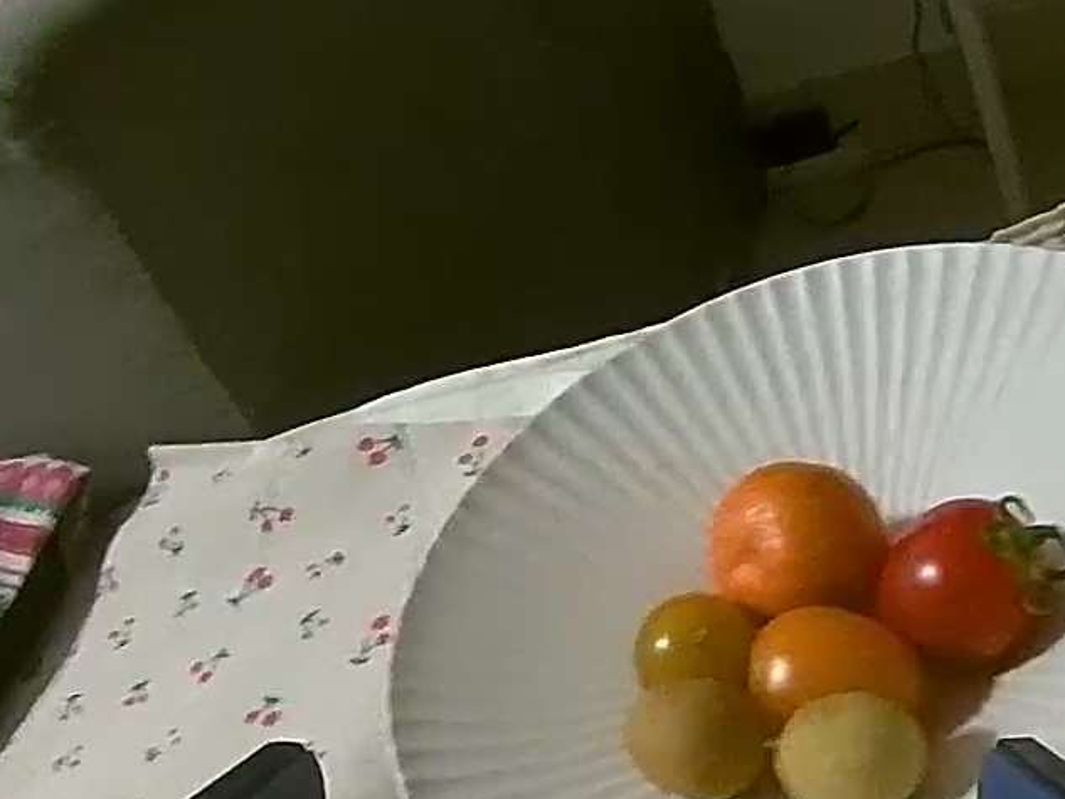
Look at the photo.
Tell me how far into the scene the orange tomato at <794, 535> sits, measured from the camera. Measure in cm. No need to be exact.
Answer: 28 cm.
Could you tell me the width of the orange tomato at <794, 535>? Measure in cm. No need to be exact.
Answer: 4 cm.
